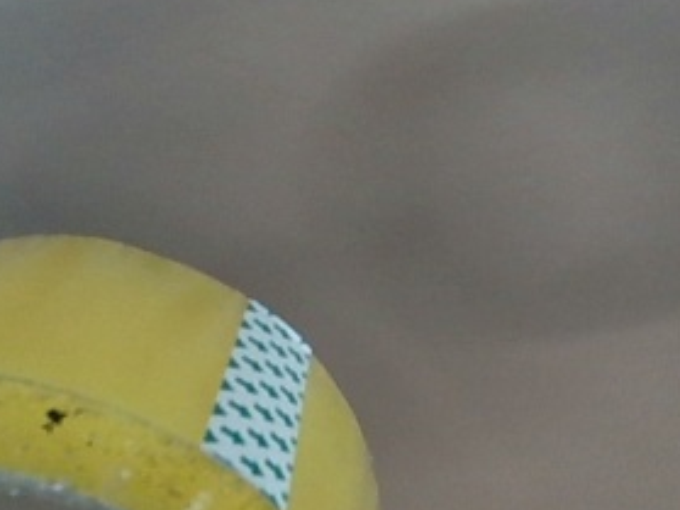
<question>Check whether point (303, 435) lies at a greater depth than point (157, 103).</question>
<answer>no</answer>
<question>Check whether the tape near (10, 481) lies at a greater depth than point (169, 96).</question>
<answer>no</answer>
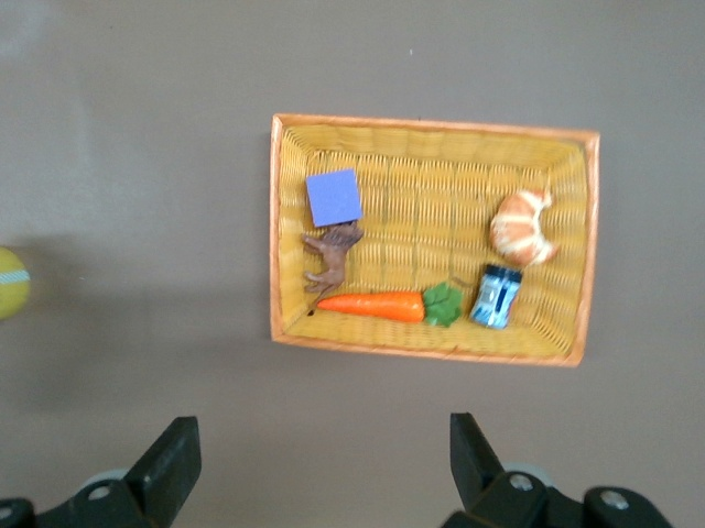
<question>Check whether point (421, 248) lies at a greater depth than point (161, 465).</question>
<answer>yes</answer>
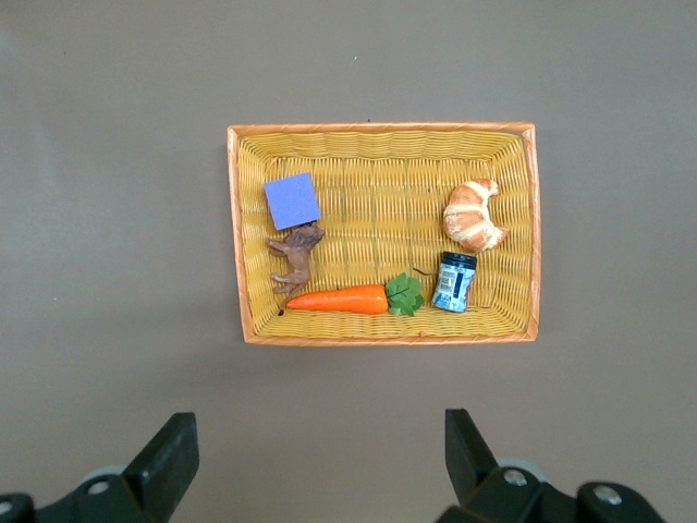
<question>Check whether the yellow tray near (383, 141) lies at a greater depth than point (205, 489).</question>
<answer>no</answer>
